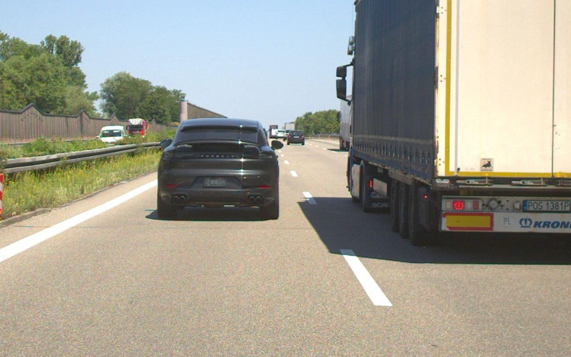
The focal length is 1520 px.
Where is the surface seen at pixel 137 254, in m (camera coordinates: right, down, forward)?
(-1.71, 0.87, 17.60)

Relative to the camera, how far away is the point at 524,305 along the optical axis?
1292 cm

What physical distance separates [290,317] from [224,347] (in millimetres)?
1665

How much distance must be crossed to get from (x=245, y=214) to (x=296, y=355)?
16.2m

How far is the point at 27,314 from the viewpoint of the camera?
12047 millimetres

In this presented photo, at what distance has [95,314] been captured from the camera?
12071 millimetres

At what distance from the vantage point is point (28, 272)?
1520cm

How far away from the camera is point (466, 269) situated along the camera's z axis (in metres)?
16.0

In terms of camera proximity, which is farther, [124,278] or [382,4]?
[382,4]

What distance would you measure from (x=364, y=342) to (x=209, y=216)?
579 inches

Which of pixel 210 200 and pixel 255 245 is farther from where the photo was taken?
pixel 210 200

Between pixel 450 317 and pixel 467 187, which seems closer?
pixel 450 317

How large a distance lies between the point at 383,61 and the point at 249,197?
4.87 metres

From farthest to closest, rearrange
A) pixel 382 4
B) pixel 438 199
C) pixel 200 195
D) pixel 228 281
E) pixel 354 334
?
pixel 382 4, pixel 200 195, pixel 438 199, pixel 228 281, pixel 354 334

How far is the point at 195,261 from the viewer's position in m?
16.7

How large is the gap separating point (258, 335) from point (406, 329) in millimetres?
1160

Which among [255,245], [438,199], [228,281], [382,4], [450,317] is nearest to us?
[450,317]

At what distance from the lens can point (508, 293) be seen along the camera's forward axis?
13.9 meters

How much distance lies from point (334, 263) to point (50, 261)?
309 centimetres

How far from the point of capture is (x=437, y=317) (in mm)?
12081

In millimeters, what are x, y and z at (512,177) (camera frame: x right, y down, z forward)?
(2270, -9, 15296)

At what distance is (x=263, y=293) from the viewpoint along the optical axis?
13.6 m

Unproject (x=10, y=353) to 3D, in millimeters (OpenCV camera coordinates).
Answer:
(-1825, 1154, 10093)
